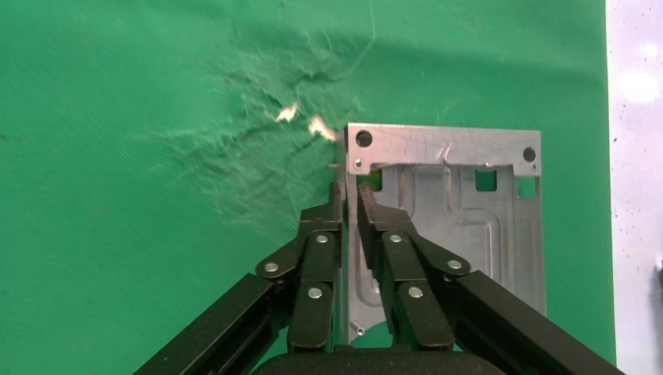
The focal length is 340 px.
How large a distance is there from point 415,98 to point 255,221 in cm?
11.2

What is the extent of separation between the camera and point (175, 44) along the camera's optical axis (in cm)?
17.4

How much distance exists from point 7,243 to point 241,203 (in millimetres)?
103

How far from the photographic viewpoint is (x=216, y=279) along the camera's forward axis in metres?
0.170

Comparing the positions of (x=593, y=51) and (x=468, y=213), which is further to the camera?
(x=593, y=51)

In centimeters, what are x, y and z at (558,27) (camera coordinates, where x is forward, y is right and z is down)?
(23.0, 15.3, -11.1)

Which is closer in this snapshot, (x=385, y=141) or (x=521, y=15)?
(x=385, y=141)

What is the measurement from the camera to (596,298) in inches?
8.82

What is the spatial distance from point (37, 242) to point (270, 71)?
0.136 m

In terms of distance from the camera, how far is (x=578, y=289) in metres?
0.222

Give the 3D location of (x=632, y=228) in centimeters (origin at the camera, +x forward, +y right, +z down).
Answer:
(23.5, 20.9, 2.6)

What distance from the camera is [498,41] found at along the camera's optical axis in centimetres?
21.8

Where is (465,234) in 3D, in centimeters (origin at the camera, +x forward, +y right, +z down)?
(16.5, 6.4, 2.1)

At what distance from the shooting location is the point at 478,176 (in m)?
0.169

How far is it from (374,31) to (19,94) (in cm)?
17.7

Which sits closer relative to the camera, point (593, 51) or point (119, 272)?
point (119, 272)

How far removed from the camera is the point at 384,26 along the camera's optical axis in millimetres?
194

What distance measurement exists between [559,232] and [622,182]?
0.066m

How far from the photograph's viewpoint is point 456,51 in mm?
205

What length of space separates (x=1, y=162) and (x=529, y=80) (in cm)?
29.2

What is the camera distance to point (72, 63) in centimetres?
16.1
